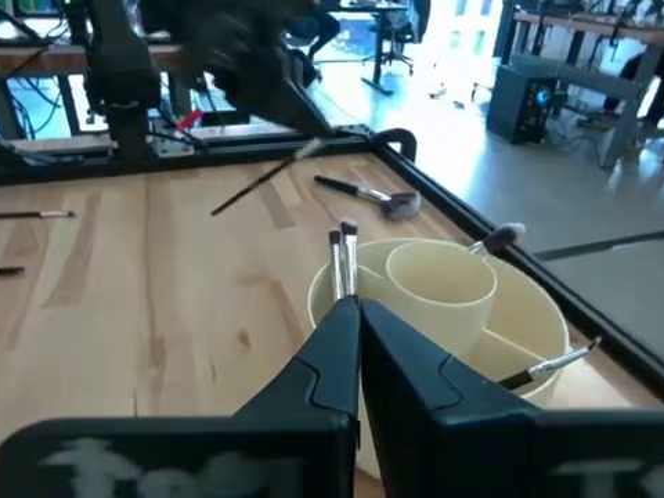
### Tell me the distance from the viewpoint to the point at (216, 234). Measure in centimetres. Leave out the unit.
50.0

### Depth reading at the point at (468, 50)? Measure in centimetres. Leave out the unit.
462.1

### How far apart, point to point, are the point at (173, 367) and the point at (468, 50)? Measure in centimetres. Leave out the unit.
502.3

